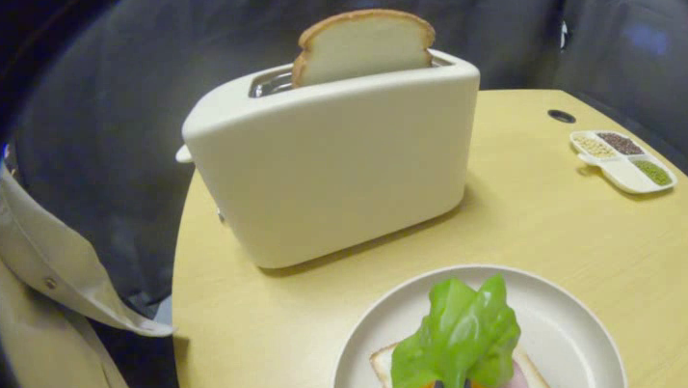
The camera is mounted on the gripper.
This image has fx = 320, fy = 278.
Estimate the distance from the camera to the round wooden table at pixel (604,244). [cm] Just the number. 23.8
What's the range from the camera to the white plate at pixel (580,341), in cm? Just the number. 15.4
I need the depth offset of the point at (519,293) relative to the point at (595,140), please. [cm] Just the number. -17.3
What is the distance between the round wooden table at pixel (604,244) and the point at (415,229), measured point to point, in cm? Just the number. 20.1
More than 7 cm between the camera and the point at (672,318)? yes
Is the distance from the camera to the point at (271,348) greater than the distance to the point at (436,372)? yes
